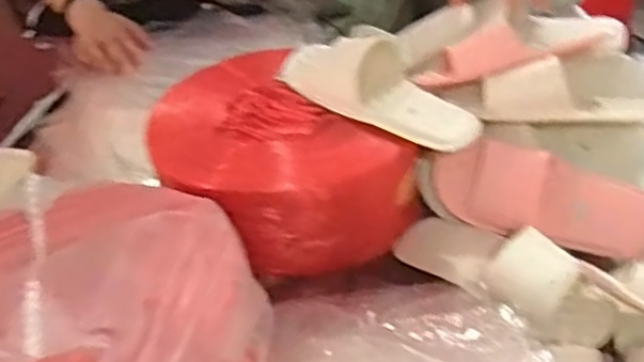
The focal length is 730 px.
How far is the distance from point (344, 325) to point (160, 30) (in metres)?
0.633

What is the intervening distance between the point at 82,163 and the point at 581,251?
570mm

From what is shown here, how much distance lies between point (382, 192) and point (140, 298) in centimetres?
28.7

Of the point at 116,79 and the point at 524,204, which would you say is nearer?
the point at 524,204

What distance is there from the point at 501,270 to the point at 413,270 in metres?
0.104

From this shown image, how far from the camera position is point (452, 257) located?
0.723 m

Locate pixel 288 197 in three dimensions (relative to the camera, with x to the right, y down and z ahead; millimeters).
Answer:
(-30, 15, 745)

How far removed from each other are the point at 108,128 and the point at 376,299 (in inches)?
16.16

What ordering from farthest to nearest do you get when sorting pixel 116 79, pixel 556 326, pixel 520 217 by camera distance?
pixel 116 79, pixel 520 217, pixel 556 326

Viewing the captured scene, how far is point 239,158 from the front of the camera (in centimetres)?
77.0

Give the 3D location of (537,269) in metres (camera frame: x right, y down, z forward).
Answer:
(0.198, 0.080, 0.654)

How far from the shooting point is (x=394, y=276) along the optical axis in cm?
73.9

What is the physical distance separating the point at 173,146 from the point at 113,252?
0.636 ft

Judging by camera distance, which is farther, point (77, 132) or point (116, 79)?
point (116, 79)

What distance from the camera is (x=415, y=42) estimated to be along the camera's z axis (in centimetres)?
90.2

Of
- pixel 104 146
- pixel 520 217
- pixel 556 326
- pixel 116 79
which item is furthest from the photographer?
pixel 116 79

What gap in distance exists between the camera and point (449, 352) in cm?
58.8

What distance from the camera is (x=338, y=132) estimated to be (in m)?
0.742

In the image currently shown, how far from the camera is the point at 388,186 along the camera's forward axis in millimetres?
751

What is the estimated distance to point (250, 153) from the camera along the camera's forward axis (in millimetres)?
777

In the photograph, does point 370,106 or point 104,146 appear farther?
point 104,146

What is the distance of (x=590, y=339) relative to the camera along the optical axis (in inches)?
25.01

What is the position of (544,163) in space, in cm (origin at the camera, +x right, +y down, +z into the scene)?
(22.6, -1.8, 72.2)
